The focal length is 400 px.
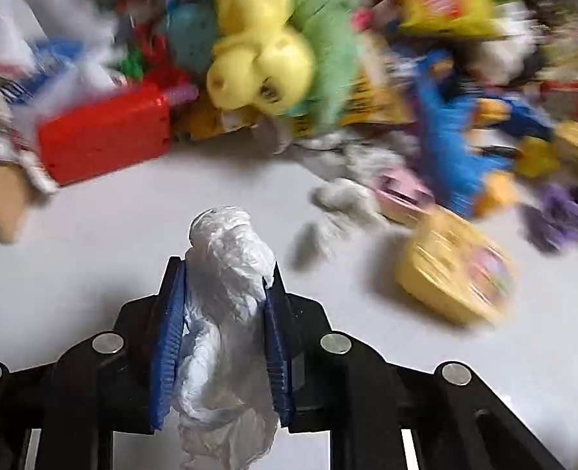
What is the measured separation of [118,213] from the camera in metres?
0.188

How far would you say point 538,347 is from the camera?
0.611ft

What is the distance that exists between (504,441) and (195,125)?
8.24 inches

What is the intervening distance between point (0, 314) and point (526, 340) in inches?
10.40

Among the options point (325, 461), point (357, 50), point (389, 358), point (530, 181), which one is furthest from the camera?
point (530, 181)

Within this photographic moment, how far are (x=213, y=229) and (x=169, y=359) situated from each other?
45mm

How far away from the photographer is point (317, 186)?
222mm

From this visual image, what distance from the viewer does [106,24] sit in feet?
0.730

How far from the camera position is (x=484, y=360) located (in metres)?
0.178

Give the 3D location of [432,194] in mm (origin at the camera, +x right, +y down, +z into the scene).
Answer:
(82, -20, 215)

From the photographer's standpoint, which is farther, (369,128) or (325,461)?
(369,128)

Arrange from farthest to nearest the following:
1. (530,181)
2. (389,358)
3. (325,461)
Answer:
(530,181), (389,358), (325,461)

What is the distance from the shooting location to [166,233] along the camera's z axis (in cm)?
18.7

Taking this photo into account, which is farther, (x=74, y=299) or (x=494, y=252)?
(x=494, y=252)

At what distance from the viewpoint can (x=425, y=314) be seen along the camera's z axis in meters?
0.188

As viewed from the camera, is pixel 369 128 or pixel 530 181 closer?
pixel 369 128

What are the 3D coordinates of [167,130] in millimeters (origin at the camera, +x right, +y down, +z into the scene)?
(-66, -57, 205)

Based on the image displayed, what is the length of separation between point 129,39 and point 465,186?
9.09 inches

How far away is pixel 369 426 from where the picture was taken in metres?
0.060

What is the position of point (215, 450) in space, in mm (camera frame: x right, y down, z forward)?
(-18, 61, 99)

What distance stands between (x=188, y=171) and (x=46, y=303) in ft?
0.342

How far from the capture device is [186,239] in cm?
18.7

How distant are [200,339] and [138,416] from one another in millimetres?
40
